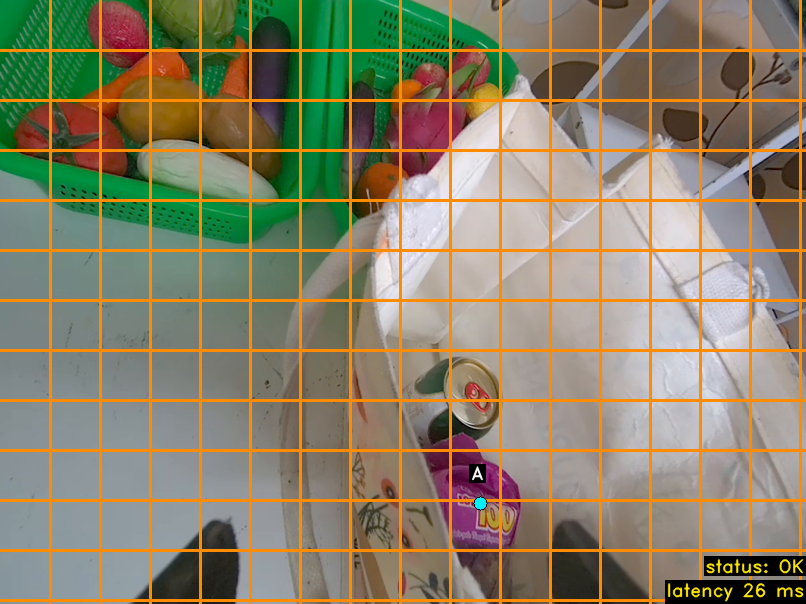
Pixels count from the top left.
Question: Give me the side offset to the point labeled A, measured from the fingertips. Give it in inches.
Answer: right: 2 inches

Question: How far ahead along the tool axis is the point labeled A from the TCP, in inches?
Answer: 5 inches

